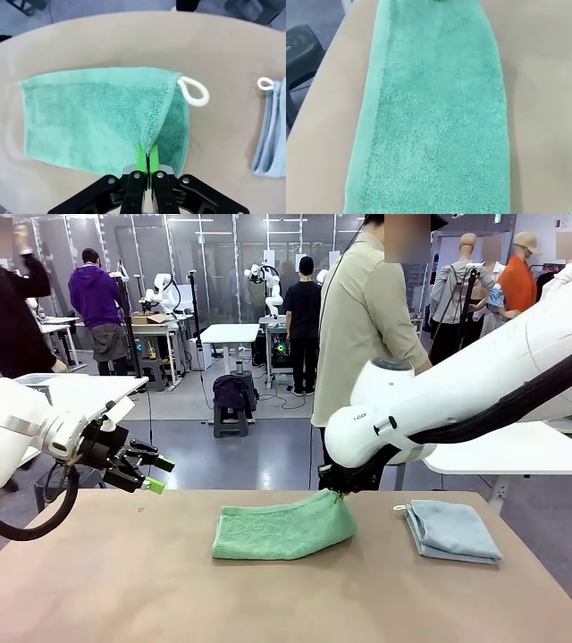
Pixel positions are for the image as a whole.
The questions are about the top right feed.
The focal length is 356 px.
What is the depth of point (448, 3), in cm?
44.4
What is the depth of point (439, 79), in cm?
46.3
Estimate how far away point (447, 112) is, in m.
0.440
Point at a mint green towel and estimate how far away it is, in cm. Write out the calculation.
Location: (433, 114)
Endpoints: (361, 111), (506, 111)
Size in pixels = 506 - 361 = 145 px
Real size ≈ 18.6 cm
Depth = focal length * real size / size in pixels = 356 * 18.6 / 145 = 45.7 cm
